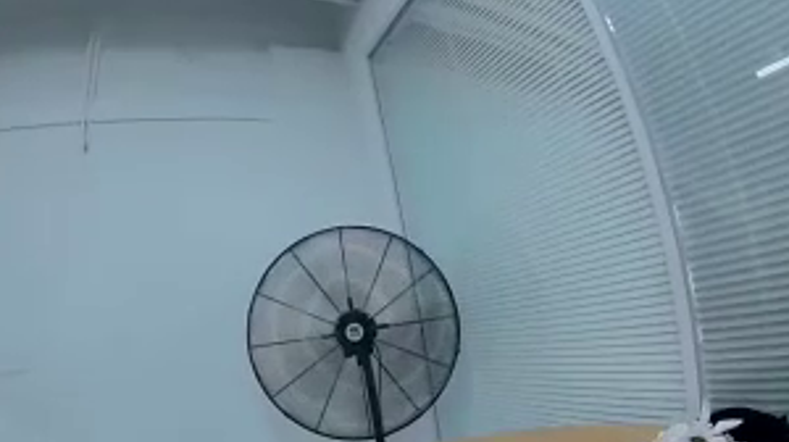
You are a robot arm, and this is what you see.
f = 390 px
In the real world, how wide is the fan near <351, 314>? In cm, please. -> Around 75.1cm.
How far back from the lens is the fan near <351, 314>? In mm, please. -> Around 1478mm.
